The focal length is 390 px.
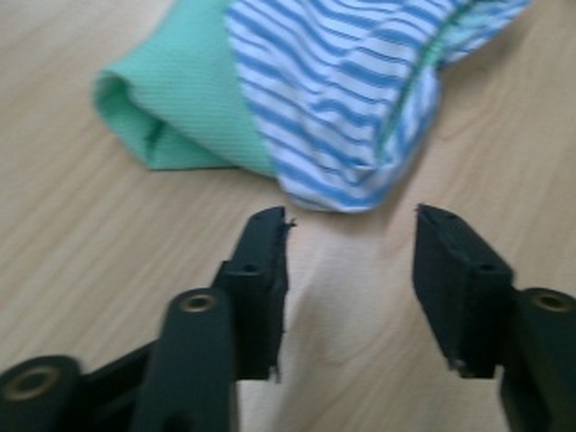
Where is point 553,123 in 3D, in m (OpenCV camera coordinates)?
(0.110, -0.038, 0.155)

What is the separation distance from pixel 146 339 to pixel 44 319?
1.58 inches

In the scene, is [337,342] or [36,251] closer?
[337,342]

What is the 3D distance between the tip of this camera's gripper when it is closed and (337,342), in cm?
4.0

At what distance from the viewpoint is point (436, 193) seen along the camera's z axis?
0.149 meters

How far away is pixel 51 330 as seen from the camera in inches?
5.69

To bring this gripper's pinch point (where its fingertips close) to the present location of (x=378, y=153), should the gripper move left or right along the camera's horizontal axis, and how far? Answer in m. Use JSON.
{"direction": "right", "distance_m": 0.018}

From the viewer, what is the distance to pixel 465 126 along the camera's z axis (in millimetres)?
159

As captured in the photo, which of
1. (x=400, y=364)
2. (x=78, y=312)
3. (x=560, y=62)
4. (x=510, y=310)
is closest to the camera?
(x=510, y=310)

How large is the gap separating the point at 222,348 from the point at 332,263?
3.39 inches

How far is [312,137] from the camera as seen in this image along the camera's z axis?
151 mm

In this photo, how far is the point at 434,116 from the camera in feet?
0.532

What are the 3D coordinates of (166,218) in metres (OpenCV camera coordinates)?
(-0.048, 0.001, 0.158)

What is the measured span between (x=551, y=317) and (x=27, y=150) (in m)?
0.202

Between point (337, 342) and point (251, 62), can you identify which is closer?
point (337, 342)

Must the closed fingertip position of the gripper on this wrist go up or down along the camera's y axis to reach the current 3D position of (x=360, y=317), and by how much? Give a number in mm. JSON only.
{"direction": "down", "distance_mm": 28}

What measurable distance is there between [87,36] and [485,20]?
192mm

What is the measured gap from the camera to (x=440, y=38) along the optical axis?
162mm

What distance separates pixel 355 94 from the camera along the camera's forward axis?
155 millimetres

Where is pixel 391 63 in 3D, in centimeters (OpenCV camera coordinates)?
(4.3, -6.2, 15.7)

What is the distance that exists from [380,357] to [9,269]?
0.143 metres

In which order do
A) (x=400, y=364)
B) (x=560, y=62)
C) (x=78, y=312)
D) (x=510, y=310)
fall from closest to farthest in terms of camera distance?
(x=510, y=310), (x=400, y=364), (x=78, y=312), (x=560, y=62)

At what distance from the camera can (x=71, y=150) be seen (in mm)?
176

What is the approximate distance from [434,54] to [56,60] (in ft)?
0.595

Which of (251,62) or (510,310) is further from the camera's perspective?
(251,62)

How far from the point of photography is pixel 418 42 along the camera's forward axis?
0.158 m

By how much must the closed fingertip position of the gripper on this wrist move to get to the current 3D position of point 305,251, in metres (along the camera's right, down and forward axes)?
(-0.010, 0.006, 0.033)
